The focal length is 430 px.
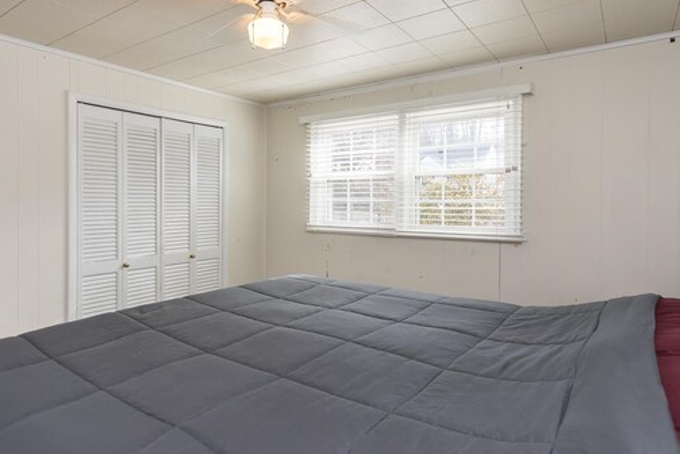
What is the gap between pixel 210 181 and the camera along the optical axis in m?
4.16

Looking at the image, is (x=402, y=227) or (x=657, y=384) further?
(x=402, y=227)

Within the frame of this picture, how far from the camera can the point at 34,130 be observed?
293 cm

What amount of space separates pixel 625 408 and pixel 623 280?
2405 millimetres

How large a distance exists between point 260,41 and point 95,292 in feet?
7.85

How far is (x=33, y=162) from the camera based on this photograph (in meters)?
2.94

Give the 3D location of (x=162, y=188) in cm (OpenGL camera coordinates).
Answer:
(-155, 34, -374)

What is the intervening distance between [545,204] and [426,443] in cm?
263

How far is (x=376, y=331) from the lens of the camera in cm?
172

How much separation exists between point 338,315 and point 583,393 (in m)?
1.10

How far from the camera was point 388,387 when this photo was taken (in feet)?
3.98

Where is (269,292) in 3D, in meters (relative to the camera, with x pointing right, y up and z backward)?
(-0.39, -0.36, -2.41)

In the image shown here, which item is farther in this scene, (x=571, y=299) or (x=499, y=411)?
(x=571, y=299)

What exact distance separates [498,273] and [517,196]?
23.5 inches

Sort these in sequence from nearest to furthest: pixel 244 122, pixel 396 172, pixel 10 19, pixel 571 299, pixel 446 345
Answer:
pixel 446 345 < pixel 10 19 < pixel 571 299 < pixel 396 172 < pixel 244 122

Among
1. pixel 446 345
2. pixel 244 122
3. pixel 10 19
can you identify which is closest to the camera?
pixel 446 345

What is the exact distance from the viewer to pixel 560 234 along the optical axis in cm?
309

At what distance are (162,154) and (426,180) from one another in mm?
2288

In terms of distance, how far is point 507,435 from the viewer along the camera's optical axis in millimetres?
948

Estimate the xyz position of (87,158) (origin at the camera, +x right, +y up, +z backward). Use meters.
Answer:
(-1.92, 0.52, -3.22)

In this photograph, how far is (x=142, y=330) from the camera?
171 centimetres

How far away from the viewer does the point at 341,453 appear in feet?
2.97
